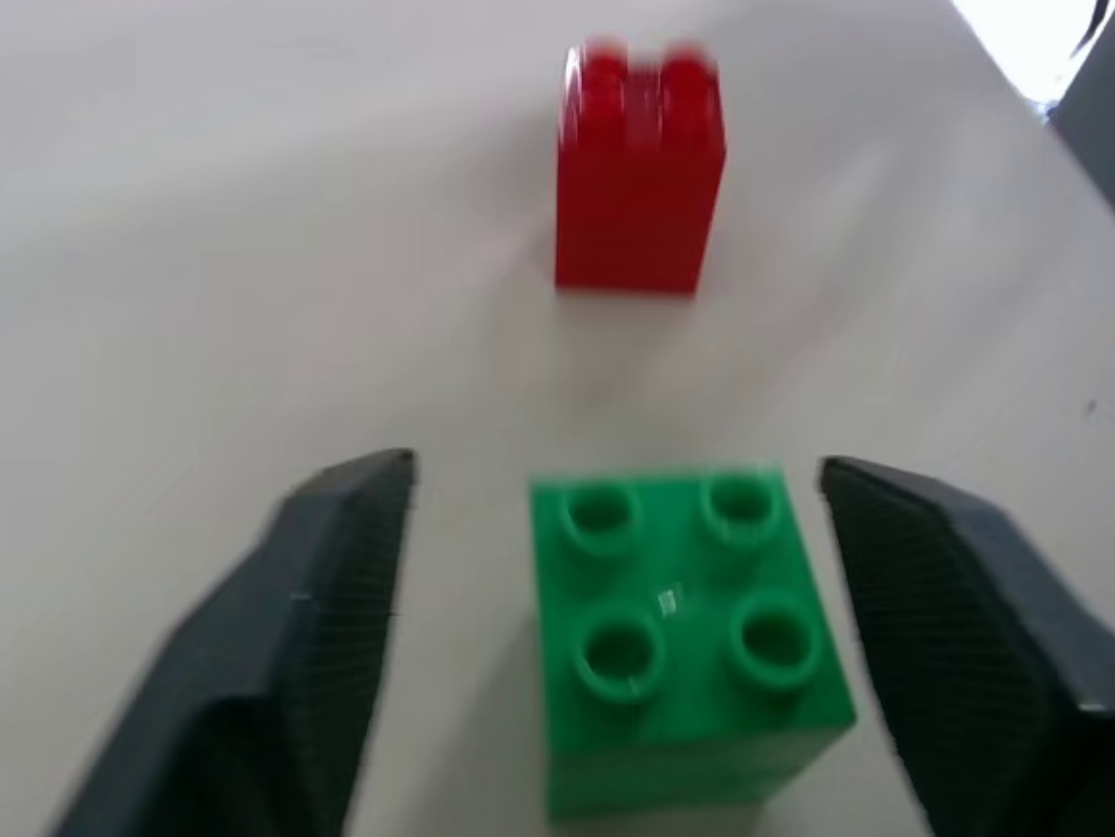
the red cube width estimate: 0.030 m.
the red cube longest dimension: 0.046 m.
